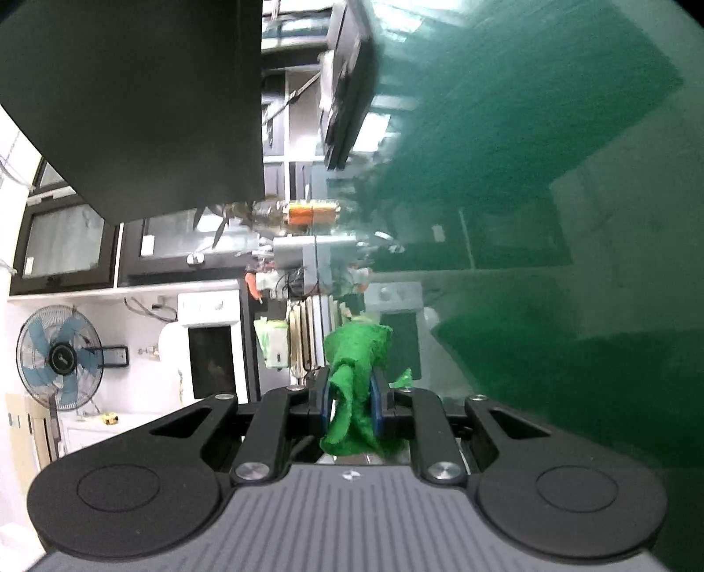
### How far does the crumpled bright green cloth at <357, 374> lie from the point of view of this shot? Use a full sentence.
The distance from the camera to the crumpled bright green cloth at <357, 374> is 13.0 cm.

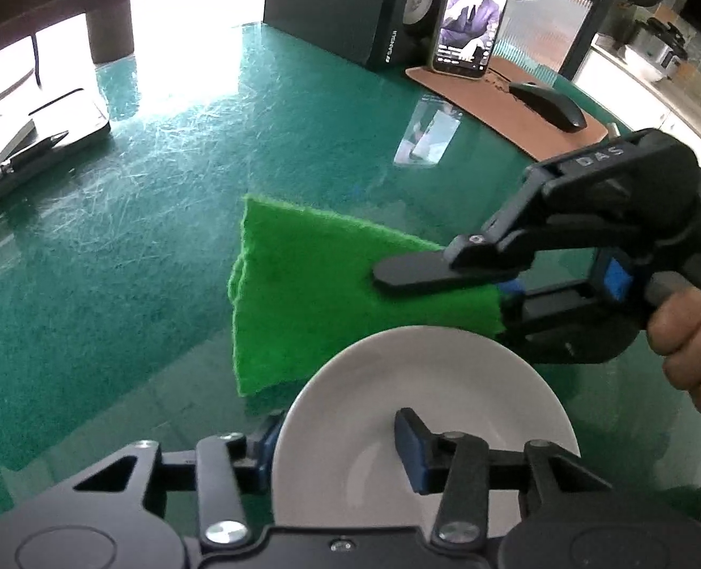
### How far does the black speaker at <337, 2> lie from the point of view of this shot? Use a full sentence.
The distance from the camera to the black speaker at <337, 2> is 35.1 cm.

